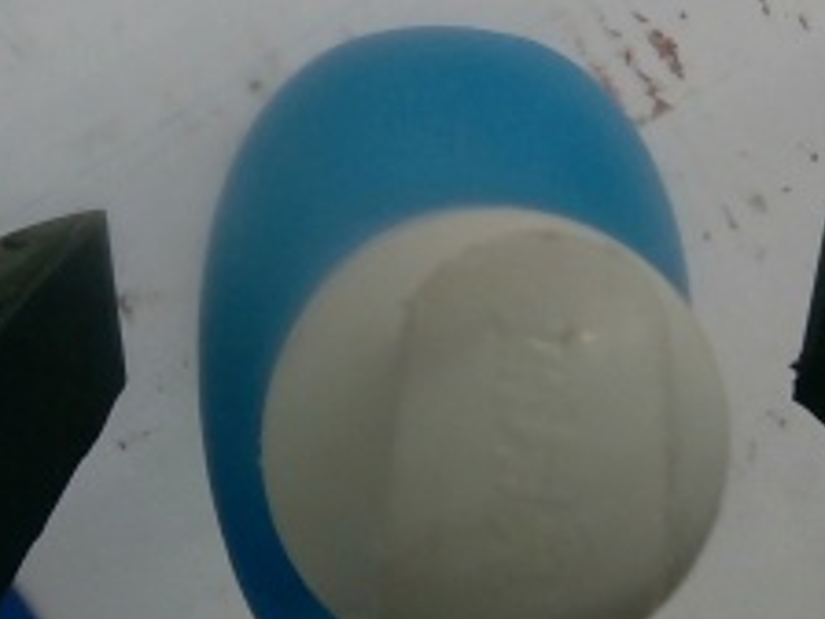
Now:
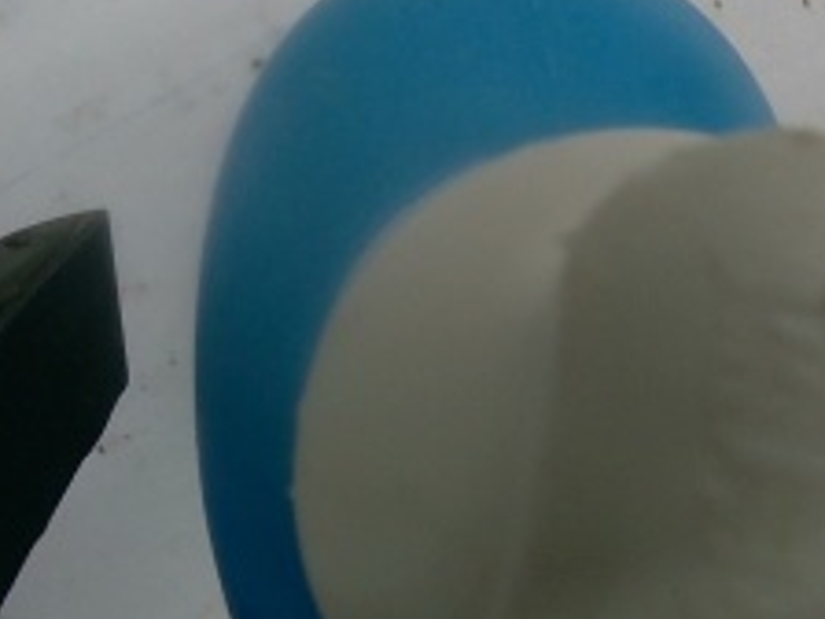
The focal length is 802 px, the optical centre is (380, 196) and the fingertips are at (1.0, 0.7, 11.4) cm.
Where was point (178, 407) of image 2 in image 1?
[190, 406]
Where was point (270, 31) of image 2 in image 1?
[265, 54]
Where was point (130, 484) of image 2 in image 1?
[152, 478]
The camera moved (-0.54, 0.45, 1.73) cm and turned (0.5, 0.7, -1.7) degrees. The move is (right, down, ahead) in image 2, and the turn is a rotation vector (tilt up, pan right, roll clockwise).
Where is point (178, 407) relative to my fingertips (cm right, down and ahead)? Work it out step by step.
Same point in image 1: (190, 406)
Lens distortion: small
Without the rotation = (190, 406) rotated by (-0.5, -0.7, 1.7) degrees = (173, 408)
Shift in x = 173 − 178 = -5 px, too small to triangulate
Estimated depth ≈ 22.3 cm
Right of the camera = (x − centre x) × depth ÷ focal length = (178 − 380) × 22.3 ÷ 802 = -5.6 cm
Down from the camera = (y − centre y) × depth ÷ focal length = (407 − 196) × 22.3 ÷ 802 = 5.9 cm
From the fingertips = (right, down, depth) − fingertips = (-5.6, 5.9, 22.3) − (1.0, 0.7, 11.4) = (-6.6, 5.2, 10.9) cm
Would closing now pinch that exact spot? no
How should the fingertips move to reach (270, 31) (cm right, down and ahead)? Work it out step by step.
Same point in image 1: (265, 54)
Lens distortion: small
Without the rotation = (265, 54) rotated by (-0.5, -0.7, 1.7) degrees = (259, 57)
Shift in y = 57 − 31 = 26 px
Pixels from centre = 57 − 196 = -139 px
Depth = (focal length × move down − pixels from centre × move ahead) ÷ shift = (802 × 0.45 − (-139) × 1.73) ÷ 26 = (360.9 − (-240.47)) ÷ 26 = 601.37 ÷ 26 = 23.1 cm
Right of the camera = (x − centre x) × depth ÷ focal length = (270 − 380) × 23.1 ÷ 802 = -3.2 cm
Down from the camera = (y − centre y) × depth ÷ focal length = (31 − 196) × 23.1 ÷ 802 = -4.8 cm
From the fingertips = (right, down, depth) − fingertips = (-3.2, -4.8, 23.1) − (1.0, 0.7, 11.4) = (-4.2, -5.5, 11.7) cm
Would closing now pinch that exact spot? no
